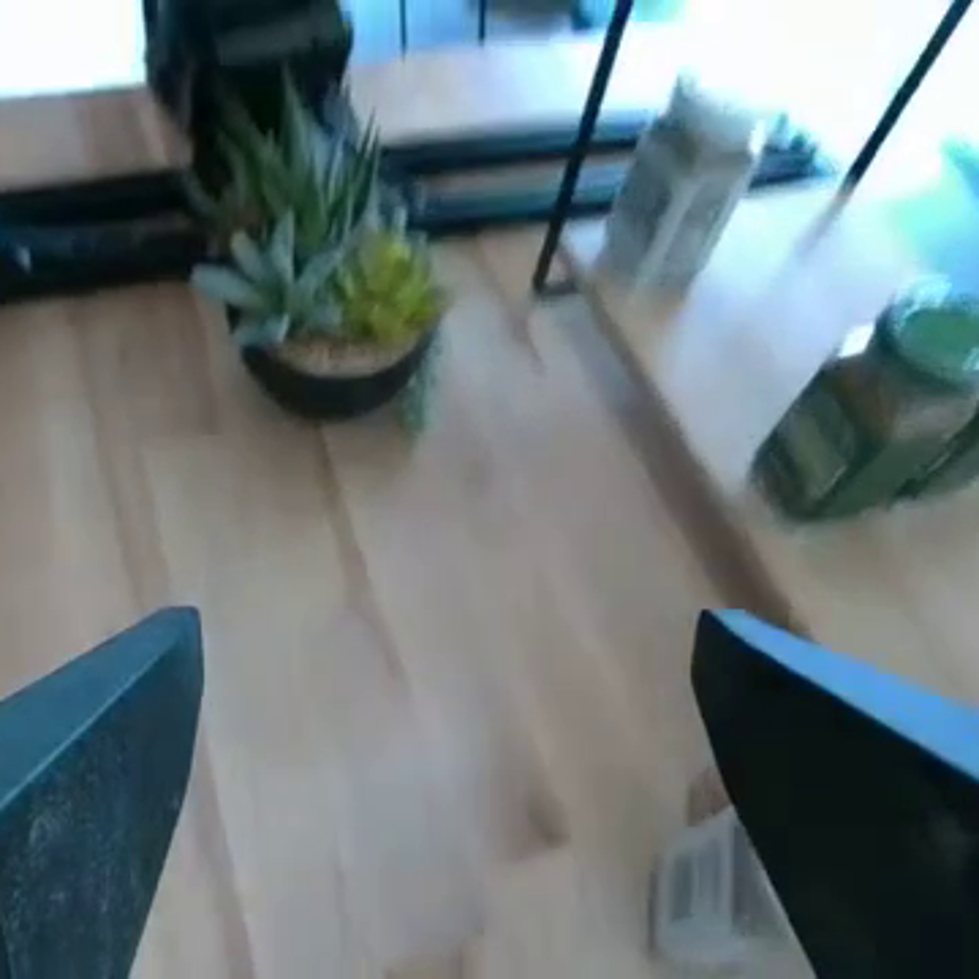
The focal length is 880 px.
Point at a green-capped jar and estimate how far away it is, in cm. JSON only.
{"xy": [893, 395], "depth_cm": 31.6}
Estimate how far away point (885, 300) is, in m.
0.472
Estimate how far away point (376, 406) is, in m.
0.439
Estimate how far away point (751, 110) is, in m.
0.385
